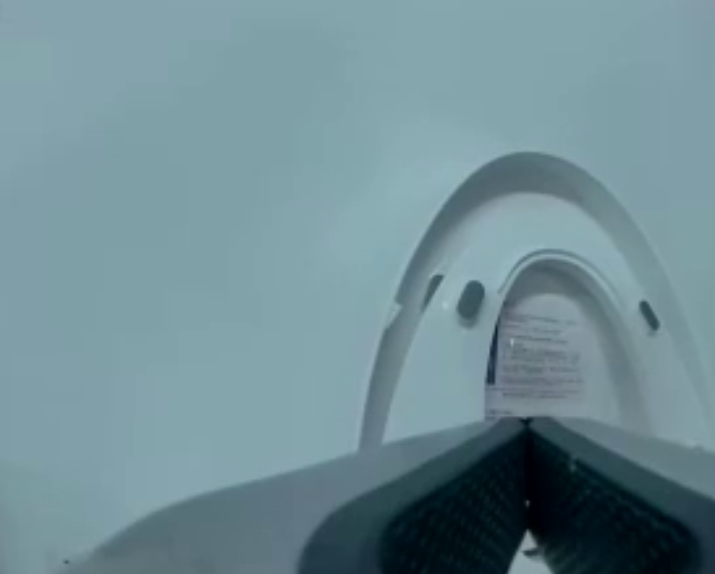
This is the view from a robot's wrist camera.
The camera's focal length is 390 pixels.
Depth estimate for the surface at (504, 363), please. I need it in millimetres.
380 mm
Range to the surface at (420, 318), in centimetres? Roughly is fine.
32 cm
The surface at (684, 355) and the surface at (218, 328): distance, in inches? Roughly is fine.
20 in
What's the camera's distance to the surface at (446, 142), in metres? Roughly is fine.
0.43 m
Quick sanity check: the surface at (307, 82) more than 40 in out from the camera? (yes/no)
No
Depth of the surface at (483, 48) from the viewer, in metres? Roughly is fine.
0.43 m
